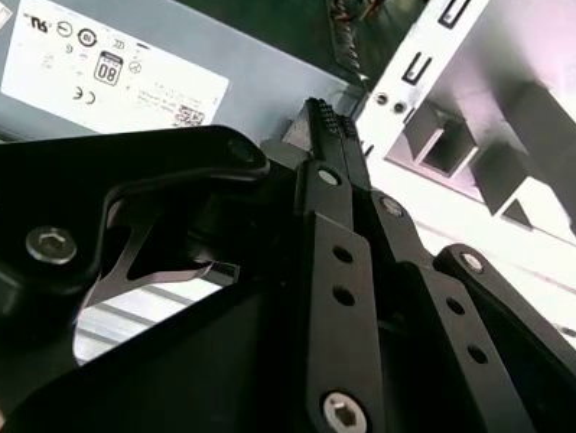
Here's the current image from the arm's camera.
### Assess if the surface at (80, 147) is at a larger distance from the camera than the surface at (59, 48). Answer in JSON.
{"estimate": false}

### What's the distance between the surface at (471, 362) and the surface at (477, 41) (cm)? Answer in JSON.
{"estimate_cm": 31.3}

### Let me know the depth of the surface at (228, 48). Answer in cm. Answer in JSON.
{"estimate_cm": 20.0}

